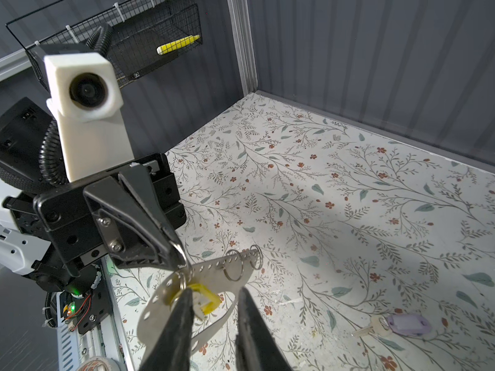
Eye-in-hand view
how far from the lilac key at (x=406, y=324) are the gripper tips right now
The lilac key at (x=406, y=324) is 361 mm away.
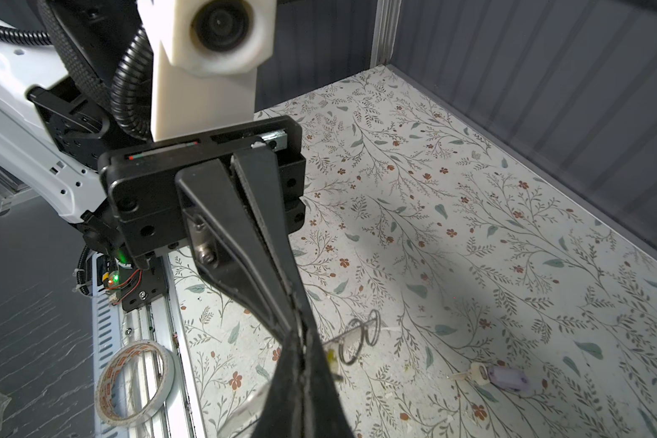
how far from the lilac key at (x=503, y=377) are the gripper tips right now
The lilac key at (x=503, y=377) is 421 mm away.
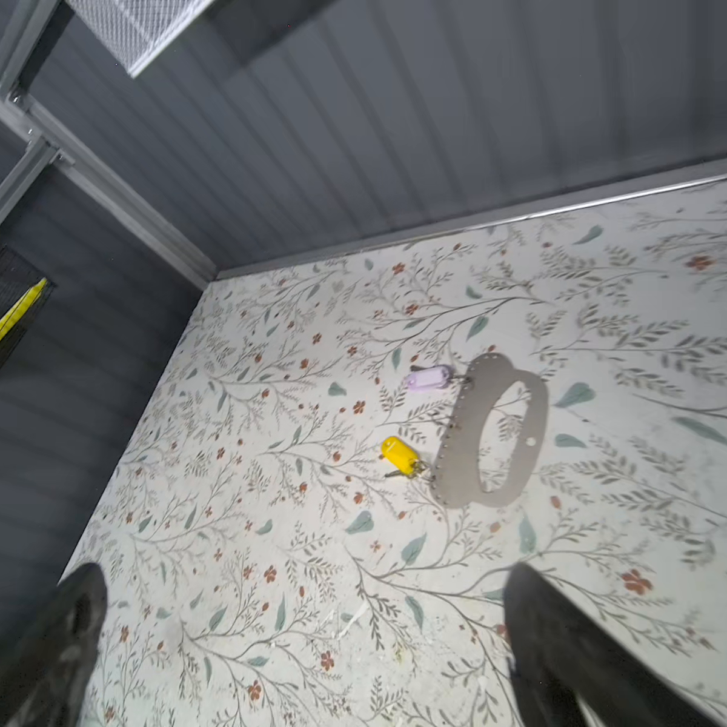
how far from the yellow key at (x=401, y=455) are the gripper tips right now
The yellow key at (x=401, y=455) is 336 mm away.
